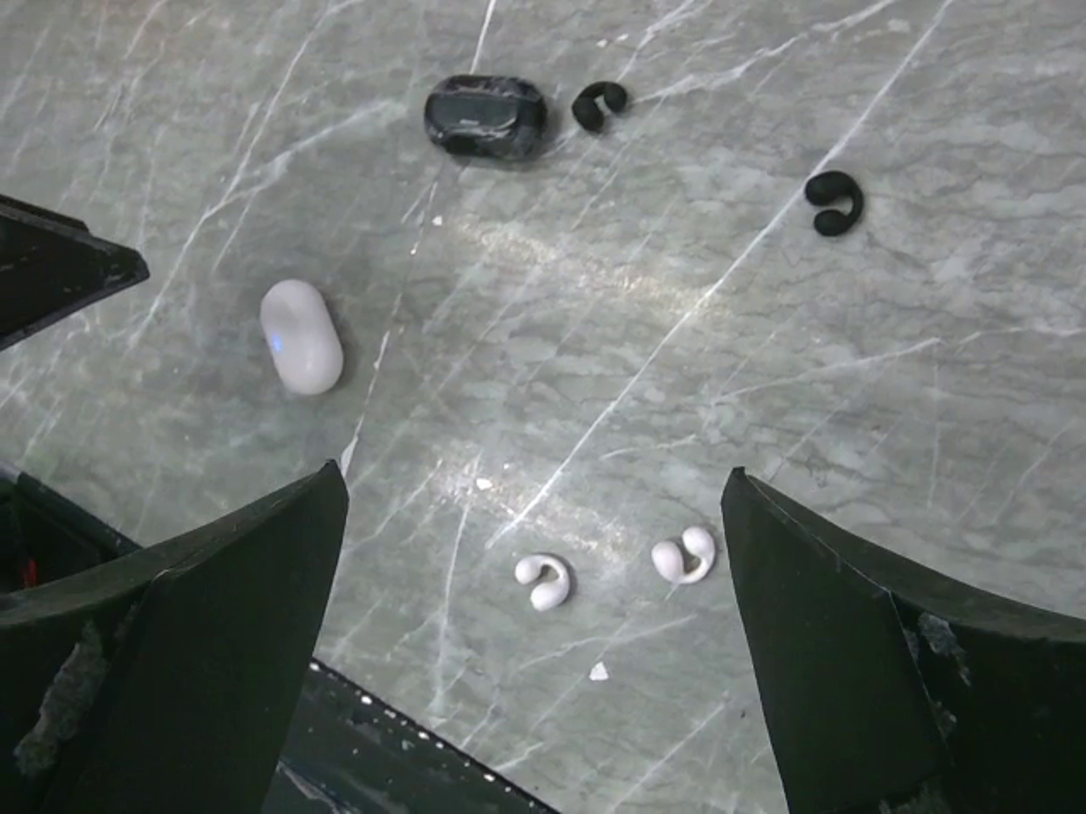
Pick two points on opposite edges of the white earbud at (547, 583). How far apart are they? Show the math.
Real size ≈ 2.7 cm
Endpoints: (530, 554), (560, 603)
Size in the image = sqrt((560 - 530)^2 + (603 - 554)^2) = 57 px
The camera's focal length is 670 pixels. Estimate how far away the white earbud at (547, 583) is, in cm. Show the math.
Depth = focal length * real size / size in the image = 670 * 2.7 / 57 = 31.7 cm
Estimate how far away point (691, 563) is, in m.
0.30
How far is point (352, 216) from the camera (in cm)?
38.0
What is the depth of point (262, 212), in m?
0.41
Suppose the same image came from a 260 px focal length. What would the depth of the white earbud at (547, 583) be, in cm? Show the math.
Depth = focal length * real size / size in the image = 260 * 2.7 / 57 = 12.3 cm
